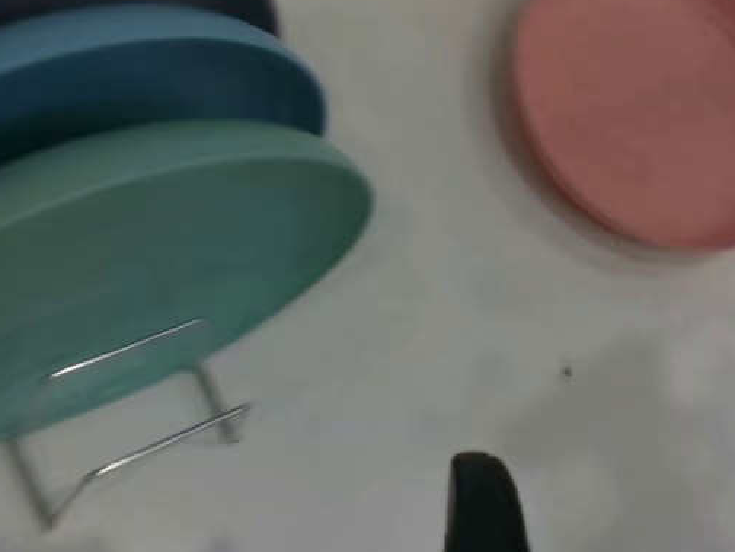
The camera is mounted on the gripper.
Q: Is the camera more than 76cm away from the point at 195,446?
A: no
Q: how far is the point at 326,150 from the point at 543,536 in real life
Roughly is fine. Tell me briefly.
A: Roughly 25cm.
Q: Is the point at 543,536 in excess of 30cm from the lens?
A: yes
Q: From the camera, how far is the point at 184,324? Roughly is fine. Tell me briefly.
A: 34cm.
